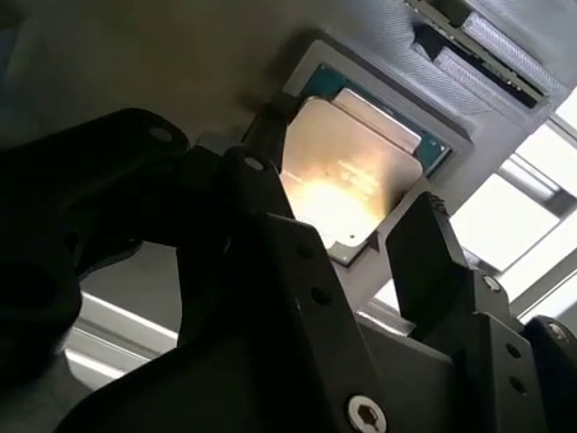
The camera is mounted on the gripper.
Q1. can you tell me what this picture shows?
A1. black gripper fingers are in front of a shiny metal-topped computer chip sitting in a grey holder, with bright panels off to the sides.

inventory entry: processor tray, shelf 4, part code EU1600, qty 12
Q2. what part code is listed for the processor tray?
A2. the part code listed is EU1600.

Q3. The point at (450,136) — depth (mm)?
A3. 146

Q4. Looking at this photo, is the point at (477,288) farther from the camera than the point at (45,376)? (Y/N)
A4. Y

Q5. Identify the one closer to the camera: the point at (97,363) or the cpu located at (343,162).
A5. cpu located at (343,162)

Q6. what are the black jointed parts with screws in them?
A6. robot gripper fingers

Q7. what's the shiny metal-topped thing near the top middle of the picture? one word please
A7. cpu

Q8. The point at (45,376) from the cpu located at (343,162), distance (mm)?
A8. 100

